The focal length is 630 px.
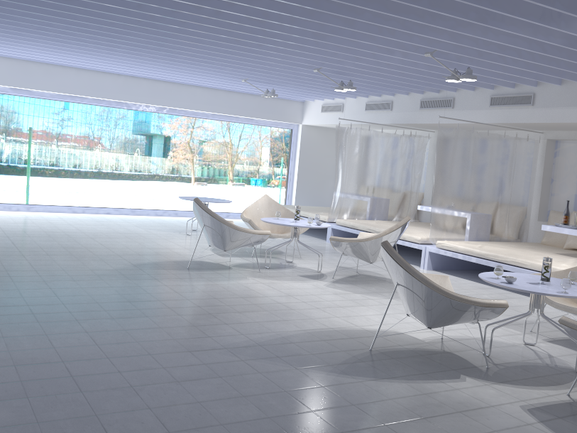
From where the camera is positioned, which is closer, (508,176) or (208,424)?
(208,424)

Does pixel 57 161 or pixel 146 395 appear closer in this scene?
pixel 146 395

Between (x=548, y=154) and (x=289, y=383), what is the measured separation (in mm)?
6861

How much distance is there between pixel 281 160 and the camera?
14675mm

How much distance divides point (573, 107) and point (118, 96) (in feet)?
23.7

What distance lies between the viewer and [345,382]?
3.63m

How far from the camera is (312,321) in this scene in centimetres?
496

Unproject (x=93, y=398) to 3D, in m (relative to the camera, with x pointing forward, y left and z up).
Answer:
(3.09, 0.95, -0.88)

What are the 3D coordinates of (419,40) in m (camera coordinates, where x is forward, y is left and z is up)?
(5.97, -1.25, 1.69)

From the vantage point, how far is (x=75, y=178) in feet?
40.6

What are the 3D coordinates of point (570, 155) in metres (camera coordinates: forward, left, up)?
(8.83, -3.98, 0.86)

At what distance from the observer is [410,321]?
526cm

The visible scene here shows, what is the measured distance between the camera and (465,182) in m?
8.33

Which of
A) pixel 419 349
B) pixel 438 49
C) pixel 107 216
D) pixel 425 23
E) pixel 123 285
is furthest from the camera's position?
pixel 107 216

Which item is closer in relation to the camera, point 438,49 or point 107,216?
point 438,49

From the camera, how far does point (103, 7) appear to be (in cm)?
582

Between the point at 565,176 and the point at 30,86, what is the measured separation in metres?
8.33

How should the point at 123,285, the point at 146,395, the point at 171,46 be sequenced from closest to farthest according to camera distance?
the point at 146,395, the point at 123,285, the point at 171,46

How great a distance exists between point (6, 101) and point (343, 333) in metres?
9.39

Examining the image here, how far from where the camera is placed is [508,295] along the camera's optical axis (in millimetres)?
6830

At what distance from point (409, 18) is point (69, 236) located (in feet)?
17.4

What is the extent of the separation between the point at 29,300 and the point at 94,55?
16.5 ft

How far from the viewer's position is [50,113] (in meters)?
12.0
